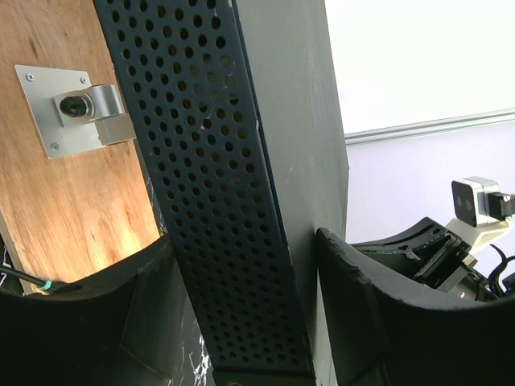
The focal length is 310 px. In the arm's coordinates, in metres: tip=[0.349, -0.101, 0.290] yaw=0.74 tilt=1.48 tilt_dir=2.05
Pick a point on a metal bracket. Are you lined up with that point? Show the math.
Metal bracket: pixel (79, 117)
Where the gripper would land if it went straight down: (254, 236)
Error right in the picture: about 0.067 m (as if seen from straight overhead; perspective puts the point's pixel left of the landing spot)
Error up in the picture: about 0.182 m
Picture right, in the arm's axes = (cos(yaw), sin(yaw)) = (cos(0.74), sin(0.74)) = (0.738, 0.674)
Picture up, in the arm's axes = (-sin(yaw), cos(yaw)) = (-0.674, 0.738)
Move = error right * picture right + error up * picture up = 0.067 * (0.738, 0.674) + 0.182 * (-0.674, 0.738) = (-0.073, 0.179) m
Target = tip + move = (0.349, -0.101) + (-0.073, 0.179) = (0.276, 0.078) m
Length of the move = sqrt((-0.073)^2 + 0.179^2) = 0.193 m
Lined up (within 0.02 m)? 0.193 >= 0.02, so no
